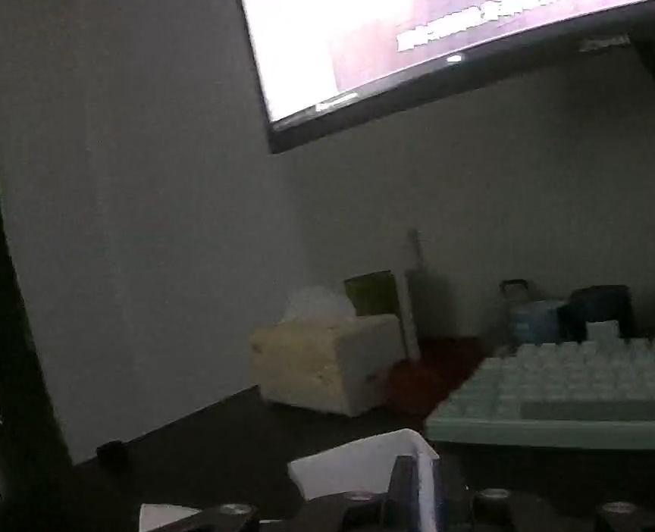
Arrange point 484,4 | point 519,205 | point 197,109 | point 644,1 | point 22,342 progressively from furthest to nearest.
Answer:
point 22,342 > point 197,109 > point 519,205 > point 484,4 > point 644,1

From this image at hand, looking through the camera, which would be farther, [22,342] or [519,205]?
[22,342]

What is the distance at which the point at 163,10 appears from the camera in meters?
1.035

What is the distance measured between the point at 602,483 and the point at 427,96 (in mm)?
298

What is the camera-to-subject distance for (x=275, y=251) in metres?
0.925

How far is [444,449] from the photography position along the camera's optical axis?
1.245ft

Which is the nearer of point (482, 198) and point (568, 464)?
point (568, 464)

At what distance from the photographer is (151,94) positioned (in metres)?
1.090

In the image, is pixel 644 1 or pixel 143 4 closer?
pixel 644 1

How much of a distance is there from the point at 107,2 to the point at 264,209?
73.5cm

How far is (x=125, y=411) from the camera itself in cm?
129.5

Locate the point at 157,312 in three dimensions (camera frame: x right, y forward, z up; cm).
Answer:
(-37.0, 118.8, -9.3)

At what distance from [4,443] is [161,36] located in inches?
36.87

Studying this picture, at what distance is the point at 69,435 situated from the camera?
1.209 meters

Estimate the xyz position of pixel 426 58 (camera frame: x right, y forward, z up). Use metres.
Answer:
(0.069, 0.400, 0.156)

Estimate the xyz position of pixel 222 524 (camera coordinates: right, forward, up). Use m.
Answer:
(-0.018, 0.083, -0.040)

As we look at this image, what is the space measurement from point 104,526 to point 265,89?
1.290 ft

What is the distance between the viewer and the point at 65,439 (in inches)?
47.27

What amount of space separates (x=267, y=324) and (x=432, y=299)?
13.10 inches

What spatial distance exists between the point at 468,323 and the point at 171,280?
65.1 cm

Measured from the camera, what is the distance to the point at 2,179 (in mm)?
1177

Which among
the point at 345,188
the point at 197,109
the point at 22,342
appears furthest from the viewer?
the point at 22,342

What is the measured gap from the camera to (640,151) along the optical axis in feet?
1.750
